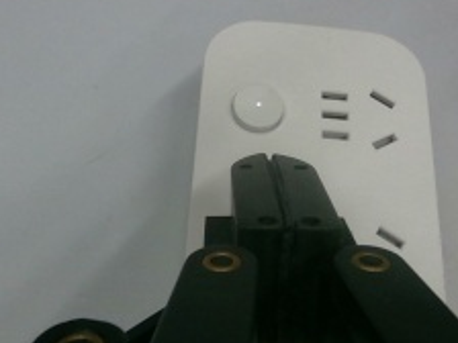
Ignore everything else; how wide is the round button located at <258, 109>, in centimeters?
1.5 centimeters
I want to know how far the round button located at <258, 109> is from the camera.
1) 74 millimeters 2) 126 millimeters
2) 126 millimeters
